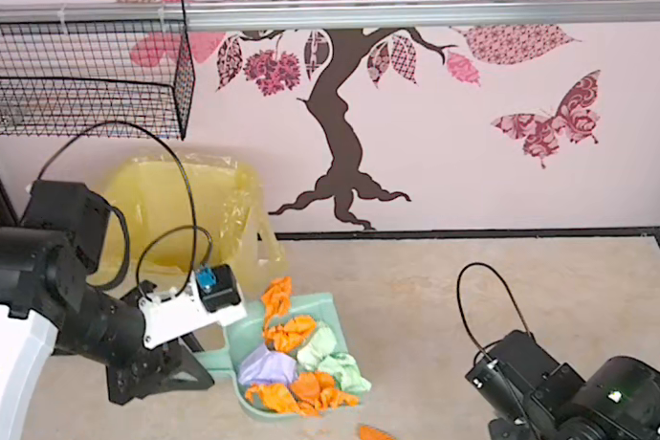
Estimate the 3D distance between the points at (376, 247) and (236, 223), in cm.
42.0
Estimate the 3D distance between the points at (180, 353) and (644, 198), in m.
0.958
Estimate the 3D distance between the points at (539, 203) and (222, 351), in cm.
75.5
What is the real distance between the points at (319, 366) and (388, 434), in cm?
32.9
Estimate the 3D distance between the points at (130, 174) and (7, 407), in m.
0.577
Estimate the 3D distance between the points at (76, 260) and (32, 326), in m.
0.075
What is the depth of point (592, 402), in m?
0.518
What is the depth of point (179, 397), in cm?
103.0
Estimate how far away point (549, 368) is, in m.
0.584
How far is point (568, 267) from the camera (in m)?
1.190
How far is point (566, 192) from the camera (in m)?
1.222
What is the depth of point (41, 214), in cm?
54.8
